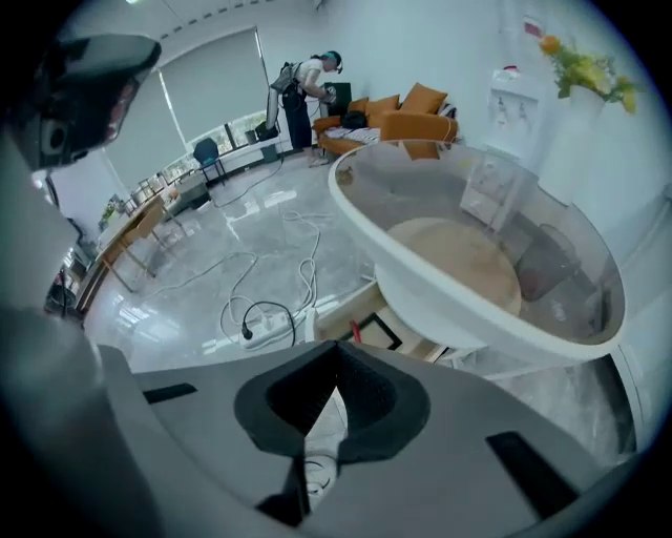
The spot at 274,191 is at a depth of 54.3 inches.
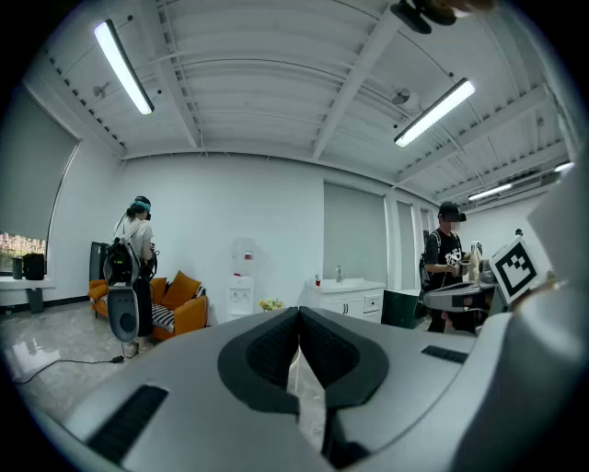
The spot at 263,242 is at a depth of 73.4 inches.
